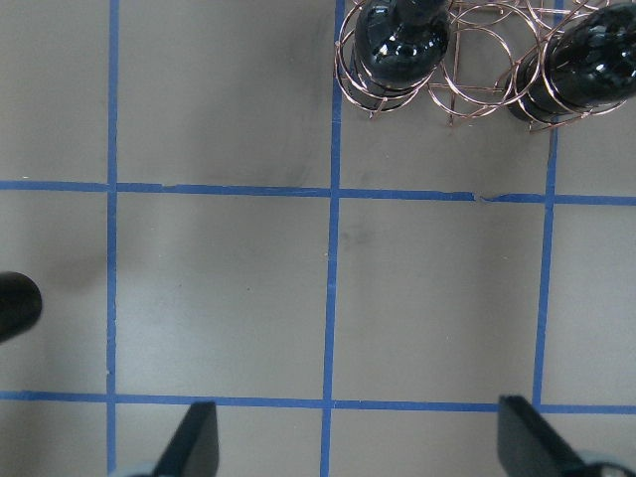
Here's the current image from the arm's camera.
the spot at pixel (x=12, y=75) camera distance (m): 0.494
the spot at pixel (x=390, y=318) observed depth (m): 0.515
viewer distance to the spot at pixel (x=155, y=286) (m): 0.511
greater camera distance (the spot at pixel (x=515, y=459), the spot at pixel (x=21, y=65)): spot at pixel (x=21, y=65)
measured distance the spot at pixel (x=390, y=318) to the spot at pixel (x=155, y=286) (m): 0.264
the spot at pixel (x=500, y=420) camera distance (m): 0.143
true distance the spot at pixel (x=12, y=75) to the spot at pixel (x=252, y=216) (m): 0.301
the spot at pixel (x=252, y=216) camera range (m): 0.506
